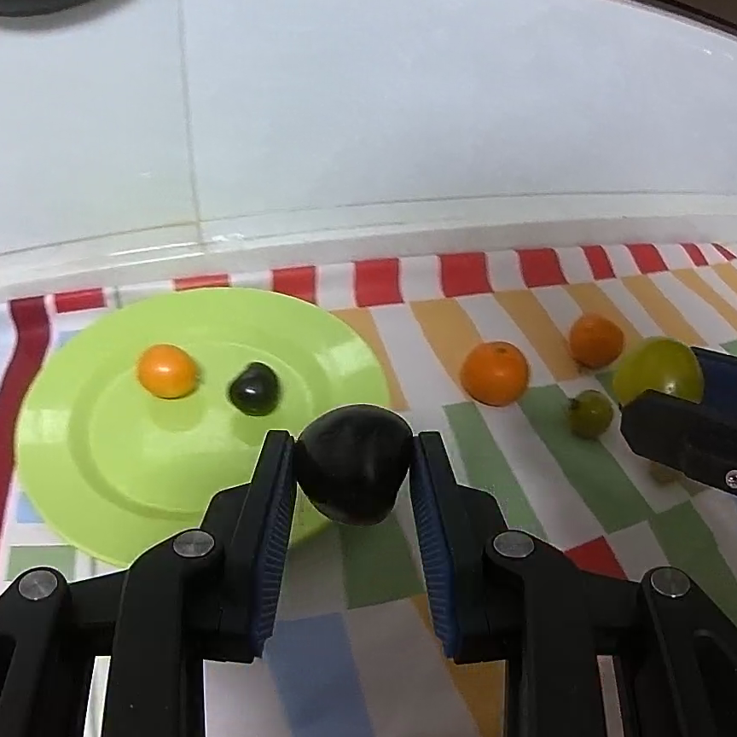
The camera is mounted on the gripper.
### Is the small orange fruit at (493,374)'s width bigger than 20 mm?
yes

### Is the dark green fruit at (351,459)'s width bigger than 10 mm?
yes

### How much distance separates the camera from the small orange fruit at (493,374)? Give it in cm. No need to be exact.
30 cm

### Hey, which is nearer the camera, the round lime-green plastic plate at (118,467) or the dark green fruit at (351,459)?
the dark green fruit

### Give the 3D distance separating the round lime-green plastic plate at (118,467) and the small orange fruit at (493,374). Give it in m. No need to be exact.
0.22 m

